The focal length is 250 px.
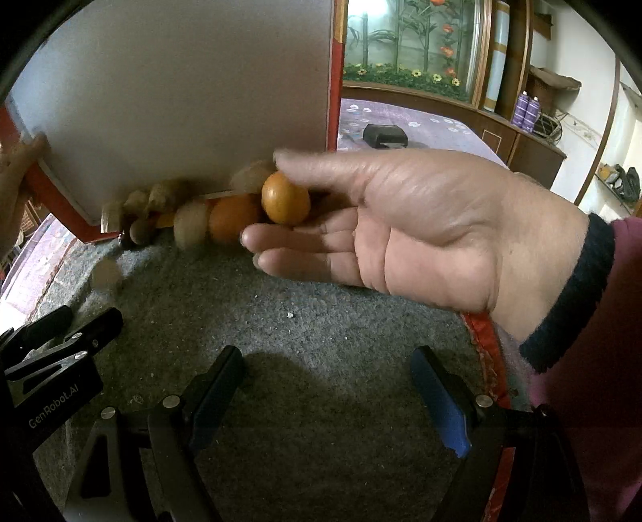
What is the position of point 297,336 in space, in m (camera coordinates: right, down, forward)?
(-0.014, 0.026, 0.124)

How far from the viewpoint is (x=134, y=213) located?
0.516ft

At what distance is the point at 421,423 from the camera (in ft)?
0.31

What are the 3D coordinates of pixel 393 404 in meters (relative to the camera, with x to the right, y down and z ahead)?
(0.032, 0.054, 0.101)

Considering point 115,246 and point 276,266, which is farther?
point 115,246

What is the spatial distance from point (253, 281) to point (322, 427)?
0.09 meters

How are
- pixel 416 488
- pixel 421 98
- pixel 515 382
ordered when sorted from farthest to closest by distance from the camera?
pixel 421 98 → pixel 515 382 → pixel 416 488

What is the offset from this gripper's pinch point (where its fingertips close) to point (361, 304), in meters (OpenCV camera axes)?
(0.020, -0.026, 0.005)

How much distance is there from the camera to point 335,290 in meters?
0.14

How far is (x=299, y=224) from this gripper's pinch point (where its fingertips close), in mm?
72

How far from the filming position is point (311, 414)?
0.329 feet

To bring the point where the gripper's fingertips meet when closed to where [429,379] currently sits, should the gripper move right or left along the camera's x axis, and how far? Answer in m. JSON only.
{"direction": "right", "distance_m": 0.042}

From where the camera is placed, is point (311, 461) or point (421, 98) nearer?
point (311, 461)

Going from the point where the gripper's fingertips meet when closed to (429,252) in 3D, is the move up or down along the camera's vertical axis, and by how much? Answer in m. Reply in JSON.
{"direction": "up", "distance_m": 0.049}

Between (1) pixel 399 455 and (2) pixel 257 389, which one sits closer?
(1) pixel 399 455

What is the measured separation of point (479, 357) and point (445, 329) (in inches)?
1.00

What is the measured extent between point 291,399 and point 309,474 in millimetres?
37

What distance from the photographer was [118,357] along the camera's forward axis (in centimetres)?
10.9

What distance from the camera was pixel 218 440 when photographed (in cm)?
9.0

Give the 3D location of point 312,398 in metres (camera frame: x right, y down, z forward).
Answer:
(-0.005, 0.052, 0.105)

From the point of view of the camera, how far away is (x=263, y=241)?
12.0cm

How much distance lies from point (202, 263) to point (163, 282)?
0.03 metres

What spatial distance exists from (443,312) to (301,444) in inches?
3.99

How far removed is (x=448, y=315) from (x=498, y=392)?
0.177 feet

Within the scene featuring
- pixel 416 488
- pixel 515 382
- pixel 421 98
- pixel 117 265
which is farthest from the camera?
pixel 421 98

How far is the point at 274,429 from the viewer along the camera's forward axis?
9.5cm

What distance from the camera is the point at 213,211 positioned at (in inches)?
5.91
